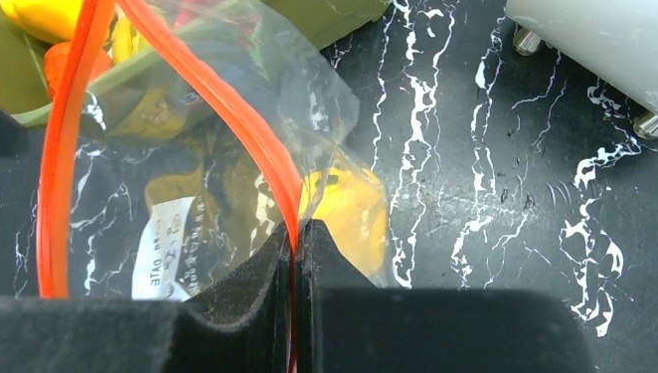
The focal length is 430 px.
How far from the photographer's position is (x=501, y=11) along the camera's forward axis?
409 millimetres

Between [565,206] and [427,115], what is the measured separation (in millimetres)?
143

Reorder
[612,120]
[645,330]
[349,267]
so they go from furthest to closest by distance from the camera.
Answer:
[612,120]
[645,330]
[349,267]

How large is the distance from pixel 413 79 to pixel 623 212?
0.215m

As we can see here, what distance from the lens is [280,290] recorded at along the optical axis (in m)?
0.109

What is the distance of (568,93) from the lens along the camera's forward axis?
38.9cm

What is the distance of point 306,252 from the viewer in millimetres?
110

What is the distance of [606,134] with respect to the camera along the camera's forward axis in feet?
1.248

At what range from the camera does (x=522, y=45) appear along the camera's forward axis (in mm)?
386

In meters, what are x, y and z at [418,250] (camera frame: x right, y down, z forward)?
(0.080, 0.056, 0.386)

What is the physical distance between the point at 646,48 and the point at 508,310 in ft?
0.973

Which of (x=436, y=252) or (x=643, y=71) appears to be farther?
(x=436, y=252)

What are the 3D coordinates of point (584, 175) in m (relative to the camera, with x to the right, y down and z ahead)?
(0.223, -0.010, 0.378)

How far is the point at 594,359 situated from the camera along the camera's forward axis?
32mm

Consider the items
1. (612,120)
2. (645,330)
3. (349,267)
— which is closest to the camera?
(349,267)

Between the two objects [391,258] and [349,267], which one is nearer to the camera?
[349,267]

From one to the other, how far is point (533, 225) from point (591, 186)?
0.199ft

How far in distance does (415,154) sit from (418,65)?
0.287 ft

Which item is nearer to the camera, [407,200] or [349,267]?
[349,267]

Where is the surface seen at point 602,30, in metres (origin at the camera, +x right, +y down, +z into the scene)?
(0.172, -0.098, 0.269)

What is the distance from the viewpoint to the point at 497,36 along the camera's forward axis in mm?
406

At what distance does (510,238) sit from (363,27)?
0.794 feet

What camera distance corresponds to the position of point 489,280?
0.373 meters
